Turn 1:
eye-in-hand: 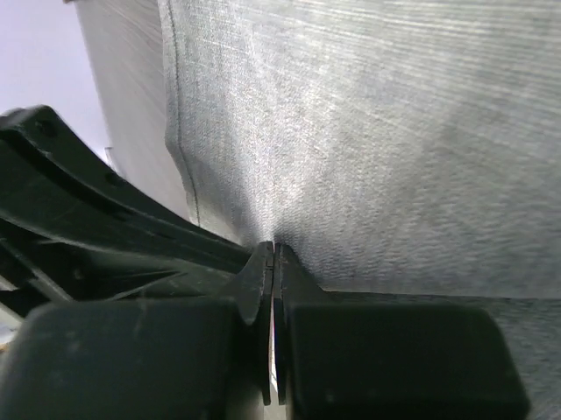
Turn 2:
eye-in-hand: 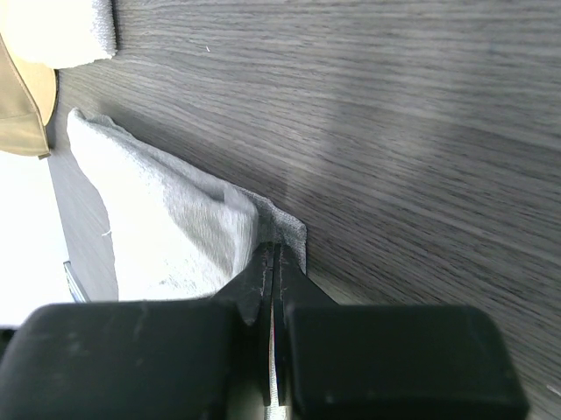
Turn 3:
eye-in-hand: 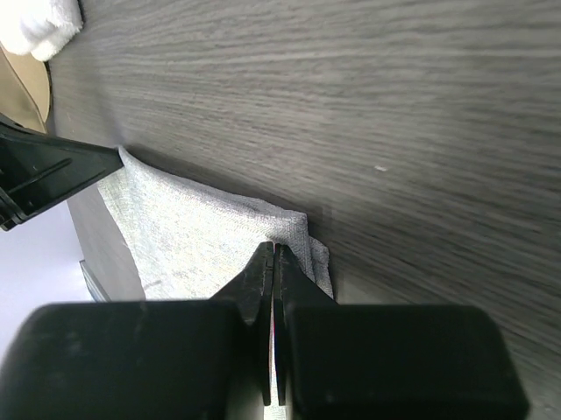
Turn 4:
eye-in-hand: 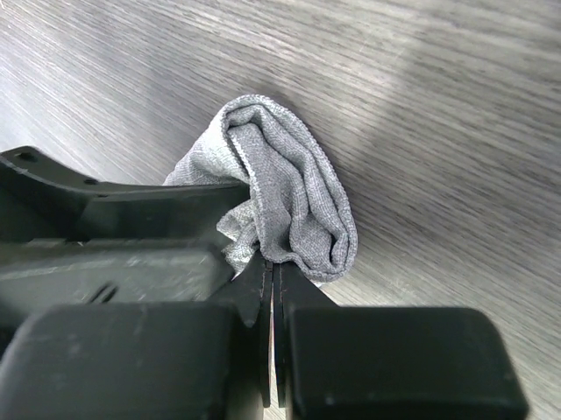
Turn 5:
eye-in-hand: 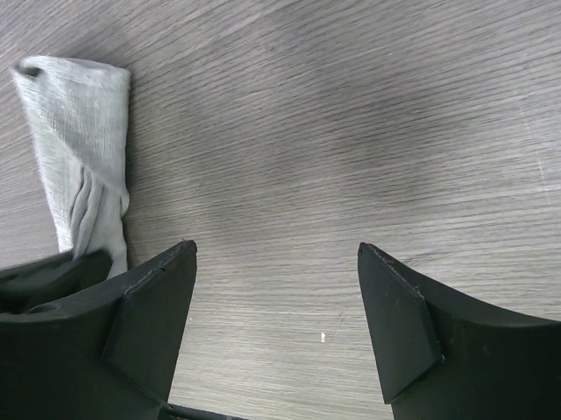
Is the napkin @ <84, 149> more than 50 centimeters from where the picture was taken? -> no
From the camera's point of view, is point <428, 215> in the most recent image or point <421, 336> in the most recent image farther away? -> point <428, 215> in the most recent image
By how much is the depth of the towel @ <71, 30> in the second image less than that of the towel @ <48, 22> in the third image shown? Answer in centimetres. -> 4.0 centimeters
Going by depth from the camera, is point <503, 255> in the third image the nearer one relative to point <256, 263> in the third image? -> yes
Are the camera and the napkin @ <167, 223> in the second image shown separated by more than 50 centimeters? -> no
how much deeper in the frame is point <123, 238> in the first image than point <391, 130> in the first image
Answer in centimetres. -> roughly 5.8 centimeters
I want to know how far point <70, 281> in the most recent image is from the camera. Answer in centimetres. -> roughly 20.5 centimeters
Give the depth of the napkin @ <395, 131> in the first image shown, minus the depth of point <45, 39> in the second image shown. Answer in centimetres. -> -18.1 centimeters
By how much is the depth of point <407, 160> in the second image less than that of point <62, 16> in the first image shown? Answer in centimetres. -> 42.2 centimeters
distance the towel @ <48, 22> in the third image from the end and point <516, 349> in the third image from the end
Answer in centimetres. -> roughly 35.5 centimeters
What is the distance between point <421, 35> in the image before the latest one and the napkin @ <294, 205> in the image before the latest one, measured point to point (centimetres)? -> roughly 7.0 centimeters
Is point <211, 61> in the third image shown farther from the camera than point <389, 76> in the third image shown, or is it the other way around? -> point <211, 61> in the third image shown
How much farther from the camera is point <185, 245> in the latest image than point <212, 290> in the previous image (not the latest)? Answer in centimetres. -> 4.3 centimeters
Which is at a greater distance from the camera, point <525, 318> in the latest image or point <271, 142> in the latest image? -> point <271, 142> in the latest image
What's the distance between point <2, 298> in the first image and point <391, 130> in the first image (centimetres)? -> roughly 16.2 centimeters
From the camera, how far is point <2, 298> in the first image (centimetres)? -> roughly 13.9 centimeters
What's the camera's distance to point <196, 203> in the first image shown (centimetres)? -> roughly 21.3 centimeters
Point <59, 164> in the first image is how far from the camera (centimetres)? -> roughly 13.8 centimeters
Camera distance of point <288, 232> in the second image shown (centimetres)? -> roughly 14.6 centimeters
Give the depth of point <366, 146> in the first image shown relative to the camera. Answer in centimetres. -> roughly 9.2 centimeters
